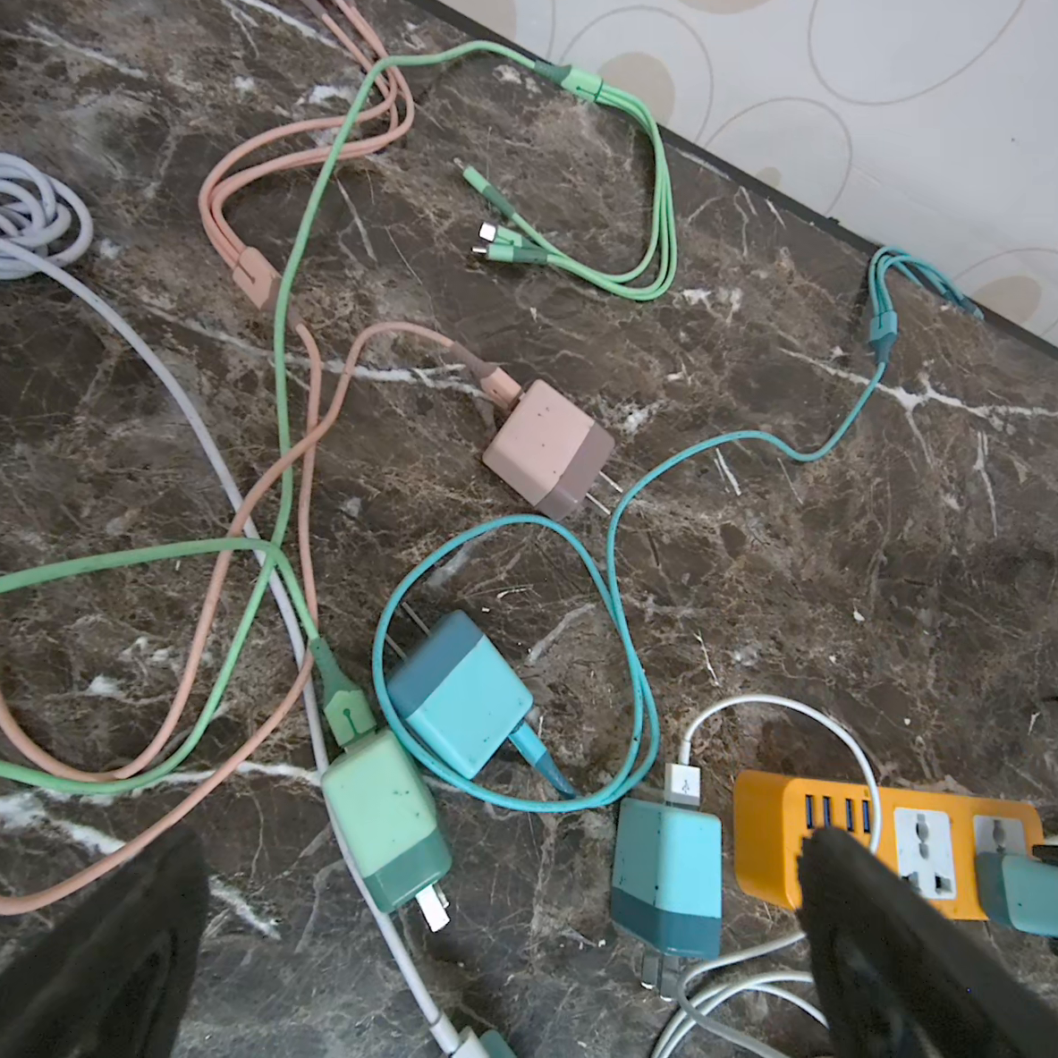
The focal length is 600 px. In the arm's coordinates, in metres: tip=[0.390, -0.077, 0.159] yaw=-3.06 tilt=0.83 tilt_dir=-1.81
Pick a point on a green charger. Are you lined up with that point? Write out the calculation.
Green charger: at (387, 823)
Where the gripper would land if lowered vertically: (386, 799)
Gap right in the picture ≈ 0.001 m
Gap up in the picture ≈ -0.006 m
Picture right, in the arm's axes = (cos(yaw), sin(yaw)) = (cos(-3.06), sin(-3.06)) = (-0.997, -0.082)
Picture up, in the arm's axes = (-sin(yaw), cos(yaw)) = (0.082, -0.997)
Move = gap right × picture right + gap up × picture up = 0.001 × (-0.997, -0.082) + (-0.006) × (0.082, -0.997) = (-0.001, 0.006) m
Target = tip + move = (0.390, -0.077) + (-0.001, 0.006) = (0.389, -0.071) m
Distance to move = √((-0.001)² + 0.006²) = 0.006 m
Lined up (within 0.02 m)? 0.006 < 0.02, so yes
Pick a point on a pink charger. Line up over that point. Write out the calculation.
Pink charger: at (548, 447)
Where the gripper would land if lowered vertically: (386, 799)
Gap right in the picture ≈ 0.065 m
Gap up in the picture ≈ 0.128 m
Picture right, in the arm's axes = (cos(yaw), sin(yaw)) = (cos(-3.06), sin(-3.06)) = (-0.997, -0.082)
Picture up, in the arm's axes = (-sin(yaw), cos(yaw)) = (0.082, -0.997)
Move = gap right × picture right + gap up × picture up = 0.065 × (-0.997, -0.082) + 0.128 × (0.082, -0.997) = (-0.054, -0.133) m
Target = tip + move = (0.390, -0.077) + (-0.054, -0.133) = (0.336, -0.210) m
Distance to move = √((-0.054)² + (-0.133)²) = 0.144 m
Already lined up (within 0.02 m)? 0.144 ≥ 0.02, so no
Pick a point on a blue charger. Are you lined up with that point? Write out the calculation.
Blue charger: at (459, 693)
Where the gripper would land if lowered vertically: (386, 799)
Gap right in the picture ≈ 0.028 m
Gap up in the picture ≈ 0.032 m
Picture right, in the arm's axes = (cos(yaw), sin(yaw)) = (cos(-3.06), sin(-3.06)) = (-0.997, -0.082)
Picture up, in the arm's axes = (-sin(yaw), cos(yaw)) = (0.082, -0.997)
Move = gap right × picture right + gap up × picture up = 0.028 × (-0.997, -0.082) + 0.032 × (0.082, -0.997) = (-0.025, -0.034) m
Target = tip + move = (0.390, -0.077) + (-0.025, -0.034) = (0.365, -0.111) m
Distance to move = √((-0.025)² + (-0.034)²) = 0.042 m
Lined up (within 0.02 m)? 0.042 ≥ 0.02, so no
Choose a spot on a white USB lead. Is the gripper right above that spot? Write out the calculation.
White USB lead: at (683, 785)
Where the gripper would land if lowered vertically: (386, 799)
Gap right in the picture ≈ 0.122 m
Gap up in the picture ≈ -0.001 m
Picture right, in the arm's axes = (cos(yaw), sin(yaw)) = (cos(-3.06), sin(-3.06)) = (-0.997, -0.082)
Picture up, in the arm's axes = (-sin(yaw), cos(yaw)) = (0.082, -0.997)
Move = gap right × picture right + gap up × picture up = 0.122 × (-0.997, -0.082) + (-0.001) × (0.082, -0.997) = (-0.122, -0.009) m
Target = tip + move = (0.390, -0.077) + (-0.122, -0.009) = (0.268, -0.086) m
Distance to move = √((-0.122)² + (-0.009)²) = 0.122 m
Lined up (within 0.02 m)? 0.122 ≥ 0.02, so no
